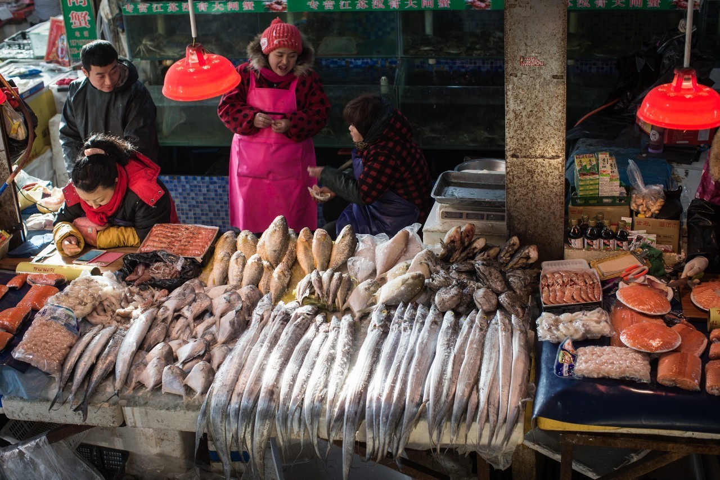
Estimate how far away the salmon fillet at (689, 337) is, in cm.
330.7
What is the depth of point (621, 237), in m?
4.074
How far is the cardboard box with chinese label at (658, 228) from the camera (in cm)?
408.2
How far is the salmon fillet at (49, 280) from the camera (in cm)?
424.2
